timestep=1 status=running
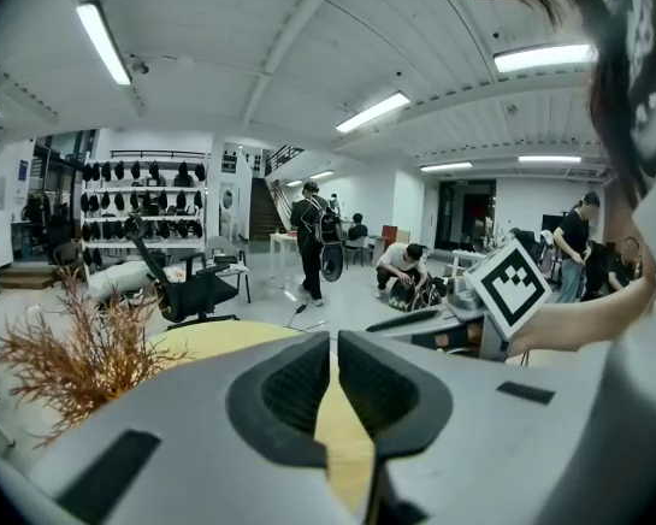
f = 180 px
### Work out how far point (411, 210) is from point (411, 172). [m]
0.9 meters

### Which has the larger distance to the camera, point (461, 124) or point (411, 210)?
point (411, 210)

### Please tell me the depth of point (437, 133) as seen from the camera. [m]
2.5 meters

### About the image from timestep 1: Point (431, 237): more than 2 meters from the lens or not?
yes

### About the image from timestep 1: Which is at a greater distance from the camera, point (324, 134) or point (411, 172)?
point (411, 172)

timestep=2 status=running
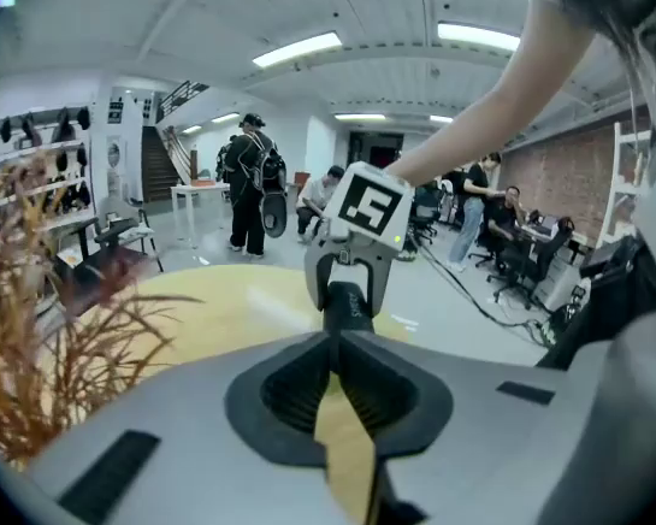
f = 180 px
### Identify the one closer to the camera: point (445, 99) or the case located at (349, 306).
the case located at (349, 306)

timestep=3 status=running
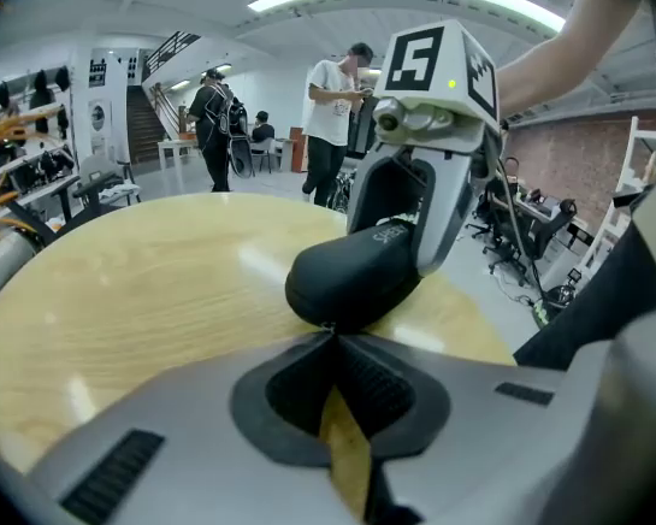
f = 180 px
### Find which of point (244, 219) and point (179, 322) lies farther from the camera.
point (244, 219)

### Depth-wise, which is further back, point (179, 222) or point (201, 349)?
point (179, 222)

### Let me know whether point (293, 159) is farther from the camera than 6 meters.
no

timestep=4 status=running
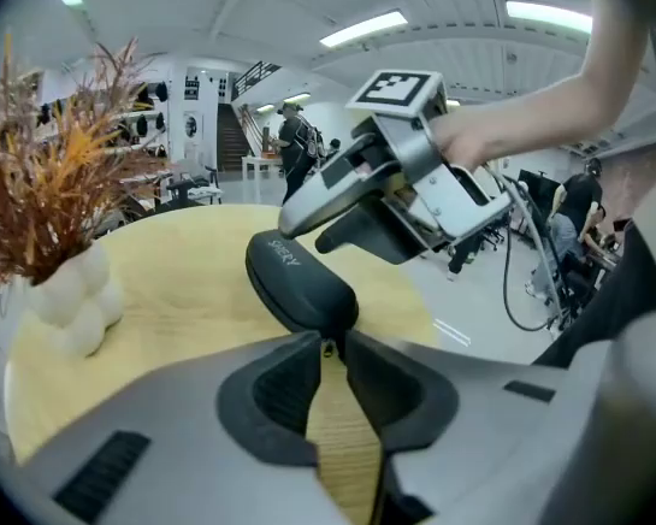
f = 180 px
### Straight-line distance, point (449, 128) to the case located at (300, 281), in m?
0.2 meters

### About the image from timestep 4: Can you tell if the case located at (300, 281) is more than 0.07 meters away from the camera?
yes

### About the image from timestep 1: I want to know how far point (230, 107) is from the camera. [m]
2.1 meters

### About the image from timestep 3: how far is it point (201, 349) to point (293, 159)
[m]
4.2 meters

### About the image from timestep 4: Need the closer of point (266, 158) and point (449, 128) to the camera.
point (449, 128)

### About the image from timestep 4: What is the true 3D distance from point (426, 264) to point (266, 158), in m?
2.4 meters

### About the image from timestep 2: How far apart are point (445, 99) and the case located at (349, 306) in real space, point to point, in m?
4.4 meters

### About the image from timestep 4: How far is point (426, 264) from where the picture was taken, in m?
1.8 meters

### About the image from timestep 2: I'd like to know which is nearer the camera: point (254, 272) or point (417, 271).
point (254, 272)

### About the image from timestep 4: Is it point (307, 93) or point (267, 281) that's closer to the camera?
point (267, 281)

